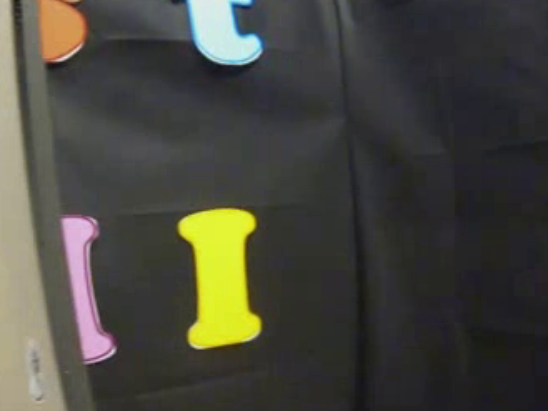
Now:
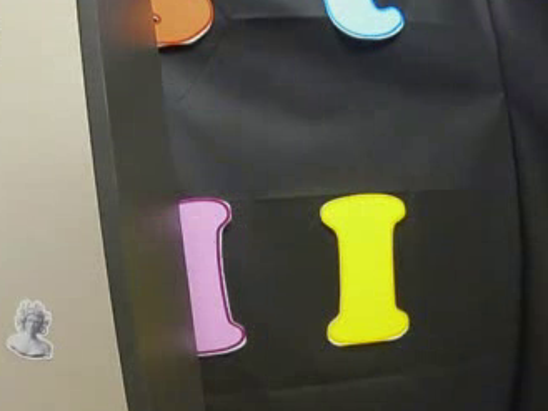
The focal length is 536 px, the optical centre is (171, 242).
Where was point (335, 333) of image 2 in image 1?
[195, 337]
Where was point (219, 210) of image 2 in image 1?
[86, 226]
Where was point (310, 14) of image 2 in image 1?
[177, 37]
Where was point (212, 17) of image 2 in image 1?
[84, 36]
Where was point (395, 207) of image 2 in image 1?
[246, 220]
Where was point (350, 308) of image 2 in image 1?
[208, 314]
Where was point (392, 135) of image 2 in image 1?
[243, 154]
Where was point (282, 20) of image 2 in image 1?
[149, 42]
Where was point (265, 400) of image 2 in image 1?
[134, 403]
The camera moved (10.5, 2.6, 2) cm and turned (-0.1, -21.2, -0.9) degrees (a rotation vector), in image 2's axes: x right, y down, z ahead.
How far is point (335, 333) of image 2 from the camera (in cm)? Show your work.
Same point in image 1: (195, 337)
Lens distortion: too large to triangulate
Depth ≈ 85.6 cm
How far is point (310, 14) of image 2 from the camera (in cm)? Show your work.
Same point in image 1: (177, 37)
Lens distortion: too large to triangulate
Depth ≈ 83.4 cm
